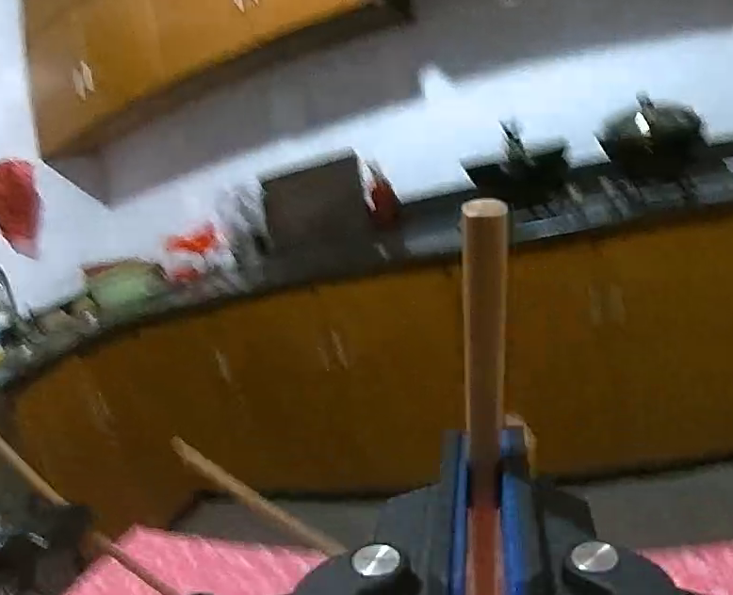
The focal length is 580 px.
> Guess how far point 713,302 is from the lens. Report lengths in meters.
1.21 m.
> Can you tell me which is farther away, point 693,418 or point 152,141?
Point 152,141.
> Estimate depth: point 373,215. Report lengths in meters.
2.04 m.
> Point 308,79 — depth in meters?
2.04 m.
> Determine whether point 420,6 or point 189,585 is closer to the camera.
Point 189,585.
